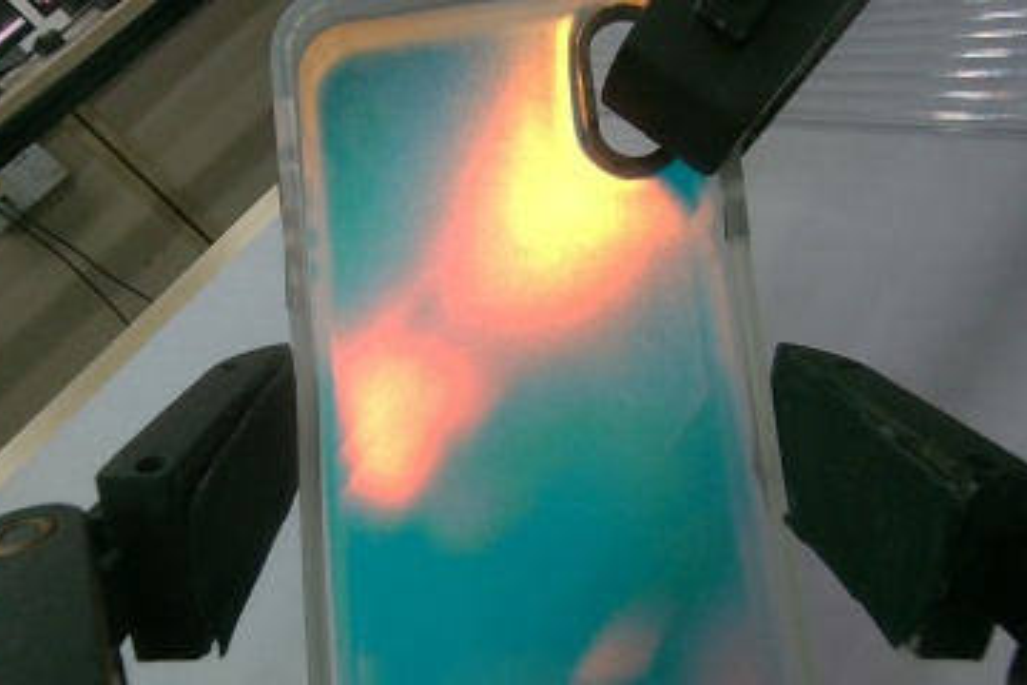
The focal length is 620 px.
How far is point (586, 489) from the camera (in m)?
0.084
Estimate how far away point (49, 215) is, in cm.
119.3
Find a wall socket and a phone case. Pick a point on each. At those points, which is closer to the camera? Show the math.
Wall socket: at (27, 178), depth ≈ 114.1 cm
Phone case: at (534, 529), depth ≈ 8.2 cm
Comparison: 8.2 < 114.1
Answer: phone case
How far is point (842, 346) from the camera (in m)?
0.164
